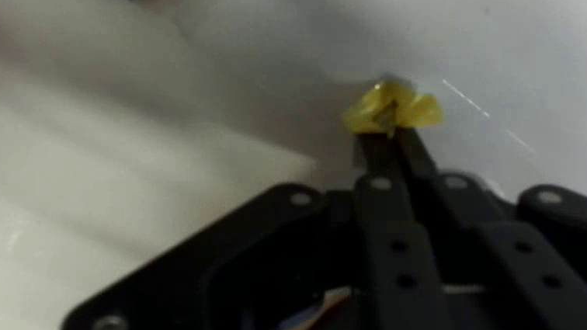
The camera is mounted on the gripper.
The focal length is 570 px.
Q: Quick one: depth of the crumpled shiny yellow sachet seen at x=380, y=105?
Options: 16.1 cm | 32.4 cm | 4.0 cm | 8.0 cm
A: 16.1 cm
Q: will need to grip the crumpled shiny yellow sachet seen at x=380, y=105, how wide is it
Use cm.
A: 1.5 cm.
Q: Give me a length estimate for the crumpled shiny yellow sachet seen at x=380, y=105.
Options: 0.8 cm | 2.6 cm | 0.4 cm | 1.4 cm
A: 2.6 cm
